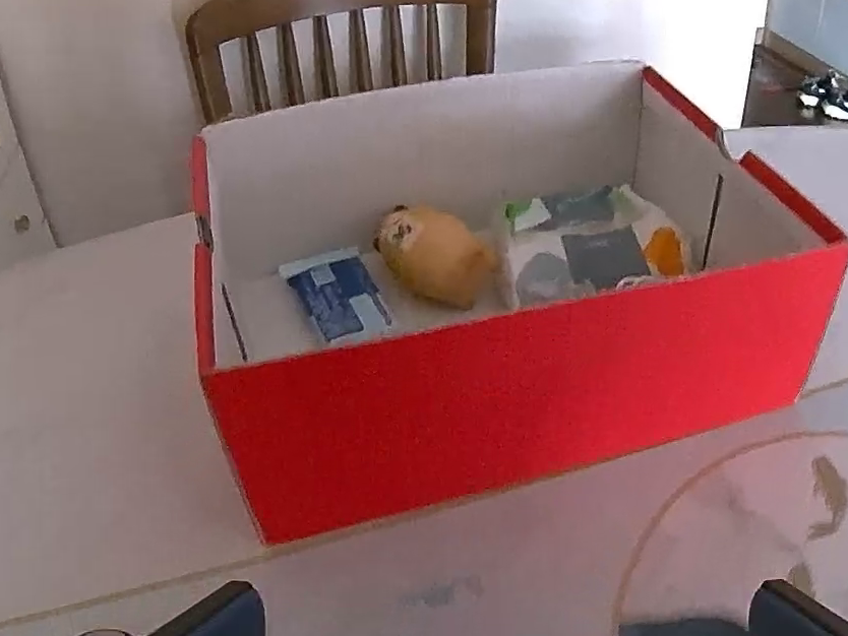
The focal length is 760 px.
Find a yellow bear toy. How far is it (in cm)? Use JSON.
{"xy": [435, 254], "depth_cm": 40.9}
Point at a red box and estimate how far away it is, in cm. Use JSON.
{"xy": [517, 401], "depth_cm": 30.7}
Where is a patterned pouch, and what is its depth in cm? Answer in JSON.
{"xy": [593, 249], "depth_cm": 40.9}
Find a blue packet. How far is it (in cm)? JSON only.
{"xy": [334, 300], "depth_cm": 41.9}
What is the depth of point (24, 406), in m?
0.382
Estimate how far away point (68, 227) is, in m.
1.073
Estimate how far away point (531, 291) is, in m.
0.403
